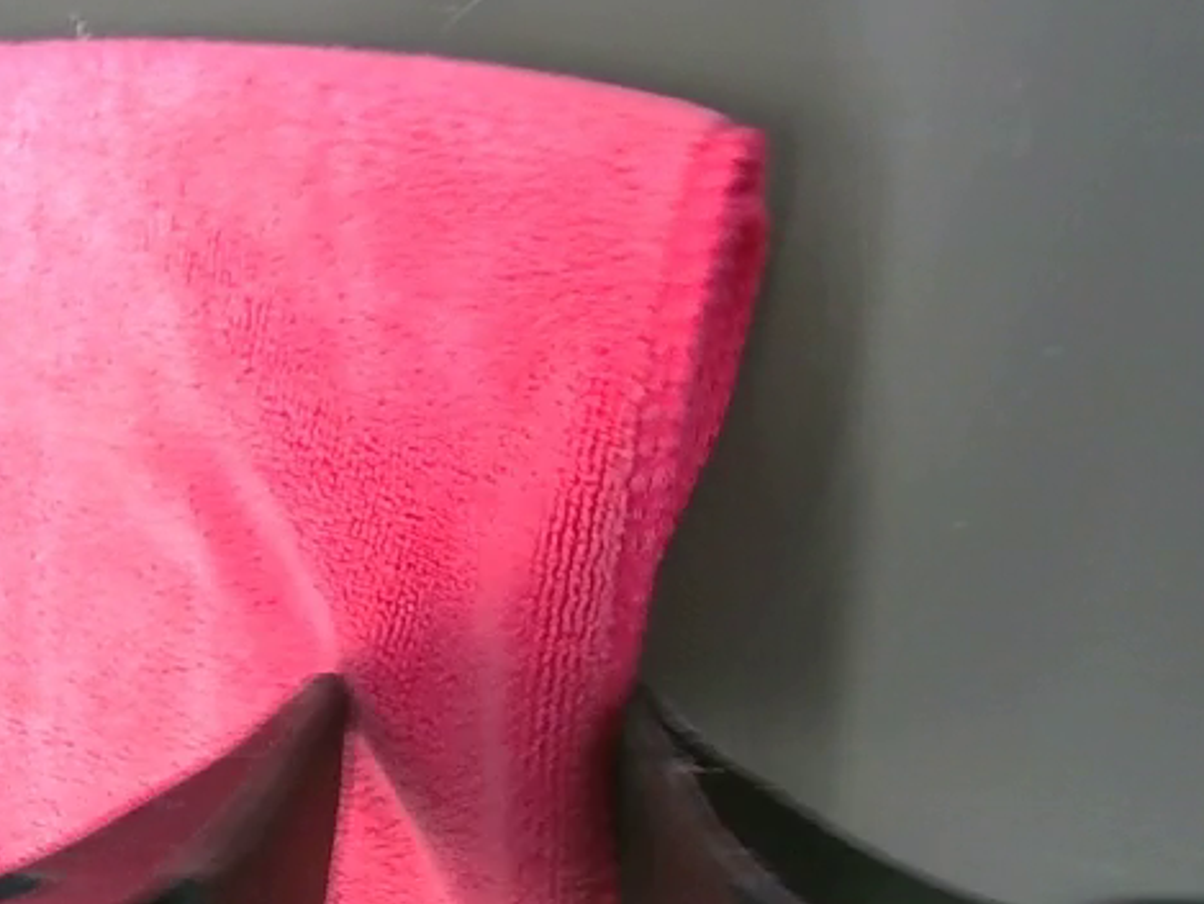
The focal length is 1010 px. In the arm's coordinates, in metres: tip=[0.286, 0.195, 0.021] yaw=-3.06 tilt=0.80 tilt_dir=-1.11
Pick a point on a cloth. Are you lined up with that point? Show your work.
Cloth: pixel (134, 383)
Spot straight below the gripper: (472, 694)
Gap right in the picture ≈ -0.051 m
Gap up in the picture ≈ 0.044 m
Picture right, in the arm's axes = (cos(yaw), sin(yaw)) = (cos(-3.06), sin(-3.06)) = (-0.997, -0.082)
Picture up, in the arm's axes = (-sin(yaw), cos(yaw)) = (0.082, -0.997)
Move = gap right × picture right + gap up × picture up = -0.051 × (-0.997, -0.082) + 0.044 × (0.082, -0.997) = (0.054, -0.040) m
Goal = tip + move = (0.286, 0.195) + (0.054, -0.040) = (0.340, 0.155) m
Length of the move = √(0.054² + (-0.040)²) = 0.067 m
Lined up (within 0.02 m)? 0.067 ≥ 0.02, so no
